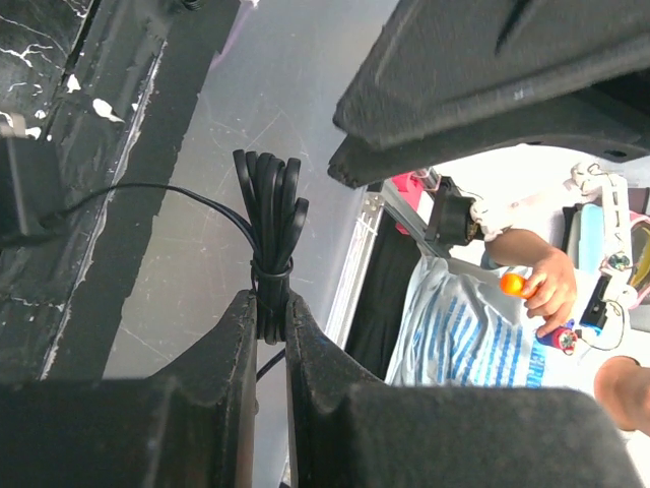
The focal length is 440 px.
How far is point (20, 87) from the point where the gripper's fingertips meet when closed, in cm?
27.6

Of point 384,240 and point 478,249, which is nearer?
point 384,240

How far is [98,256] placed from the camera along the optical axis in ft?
1.18

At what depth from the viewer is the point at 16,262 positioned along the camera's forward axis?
0.31m

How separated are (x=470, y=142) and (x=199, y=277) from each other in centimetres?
35.6

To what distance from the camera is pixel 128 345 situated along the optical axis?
1.307 ft

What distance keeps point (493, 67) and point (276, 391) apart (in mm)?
600

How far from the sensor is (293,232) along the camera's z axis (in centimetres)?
12.5

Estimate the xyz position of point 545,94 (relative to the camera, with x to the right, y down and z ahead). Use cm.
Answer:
(4.7, -3.2, 9.9)

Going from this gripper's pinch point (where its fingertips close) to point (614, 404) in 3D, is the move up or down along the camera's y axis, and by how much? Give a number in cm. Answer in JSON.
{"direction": "down", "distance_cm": 28.8}

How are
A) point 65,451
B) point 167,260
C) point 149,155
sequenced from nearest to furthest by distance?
point 65,451 < point 149,155 < point 167,260

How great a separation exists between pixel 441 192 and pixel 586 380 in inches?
19.25

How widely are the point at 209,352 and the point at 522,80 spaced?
0.09 meters

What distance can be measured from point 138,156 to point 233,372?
35.3 cm

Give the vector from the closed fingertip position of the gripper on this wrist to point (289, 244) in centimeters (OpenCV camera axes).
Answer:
(0.8, -1.9, -2.2)

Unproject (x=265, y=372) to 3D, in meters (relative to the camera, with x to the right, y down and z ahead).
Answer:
(-0.083, 0.178, 0.602)

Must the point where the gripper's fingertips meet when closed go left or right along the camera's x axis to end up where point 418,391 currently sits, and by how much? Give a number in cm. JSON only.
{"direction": "right", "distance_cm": 2.6}

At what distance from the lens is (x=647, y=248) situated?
2.06 meters

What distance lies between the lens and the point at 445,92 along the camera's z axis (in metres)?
0.10

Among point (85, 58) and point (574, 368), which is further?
point (574, 368)

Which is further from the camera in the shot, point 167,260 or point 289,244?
point 167,260

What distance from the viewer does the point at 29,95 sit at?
29.6 centimetres

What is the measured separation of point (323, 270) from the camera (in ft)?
2.25

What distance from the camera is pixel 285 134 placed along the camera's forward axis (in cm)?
55.6

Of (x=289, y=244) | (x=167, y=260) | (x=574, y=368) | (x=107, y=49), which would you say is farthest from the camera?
(x=574, y=368)

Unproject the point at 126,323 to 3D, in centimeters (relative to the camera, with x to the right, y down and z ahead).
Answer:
(-18.6, 7.5, 39.3)
